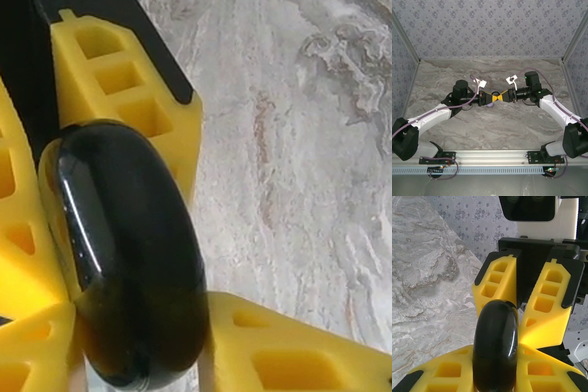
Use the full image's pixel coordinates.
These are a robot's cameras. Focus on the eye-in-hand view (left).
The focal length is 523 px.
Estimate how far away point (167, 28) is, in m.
0.609
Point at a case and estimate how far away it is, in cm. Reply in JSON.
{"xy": [125, 247], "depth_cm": 7.7}
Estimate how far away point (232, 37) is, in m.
0.505
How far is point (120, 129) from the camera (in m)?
0.090
